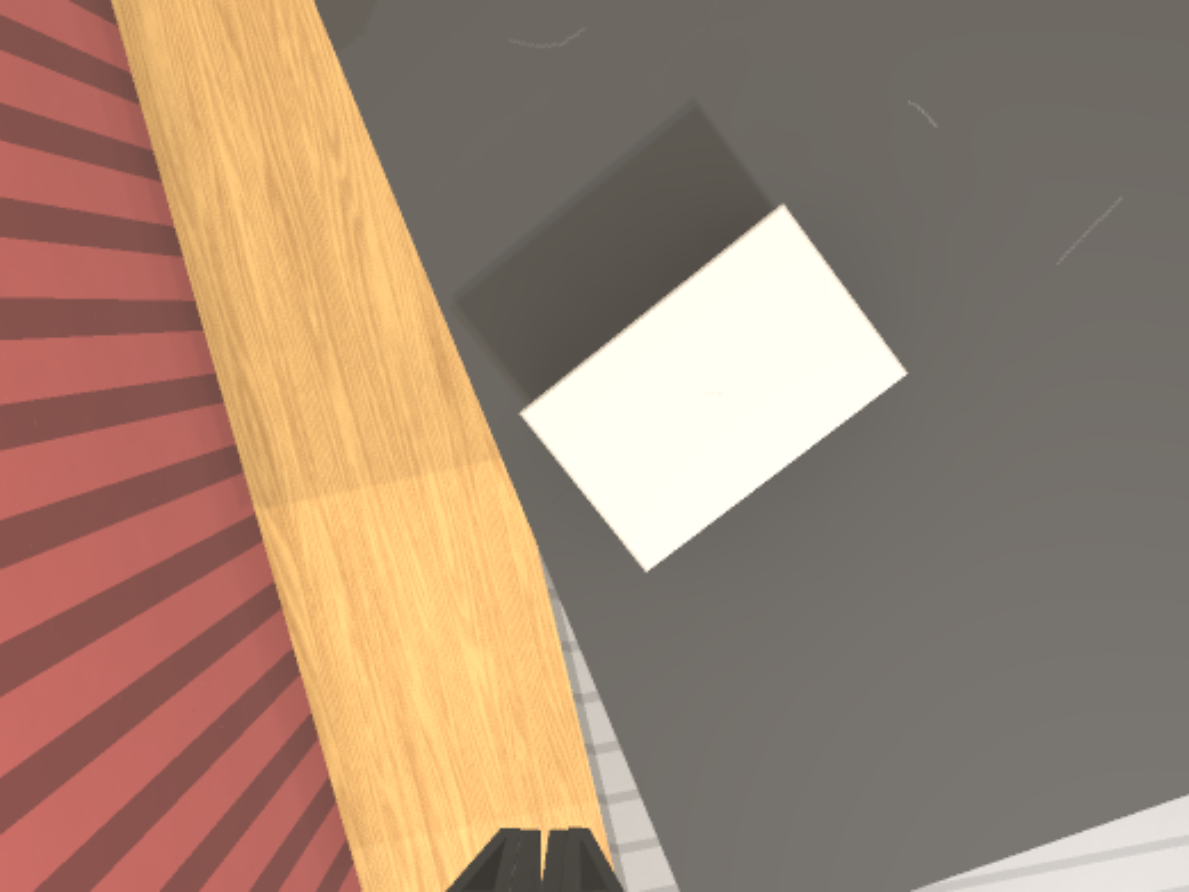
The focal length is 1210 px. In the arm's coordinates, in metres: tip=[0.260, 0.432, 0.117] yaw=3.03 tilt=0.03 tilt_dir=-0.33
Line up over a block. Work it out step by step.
Block: pixel (715, 388)
Spot straight below the gripper: (579, 707)
Error right in the image ≈ 0.023 m
Error up in the image ≈ 0.060 m
Image right, in the arm's axes = (cos(yaw), sin(yaw)) = (cos(3.03), sin(3.03)) = (-0.994, 0.111)
Image up, in the arm's axes = (-sin(yaw), cos(yaw)) = (-0.111, -0.994)
Move = error right * image right + error up * image up = 0.023 * (-0.994, 0.111) + 0.060 * (-0.111, -0.994) = (-0.030, -0.057) m
New position = tip + move = (0.260, 0.432) + (-0.030, -0.057) = (0.230, 0.375) m
Length of the move = sqrt((-0.030)^2 + (-0.057)^2) = 0.064 m
Lined up already (within 0.02 m)? 0.064 >= 0.02, so no
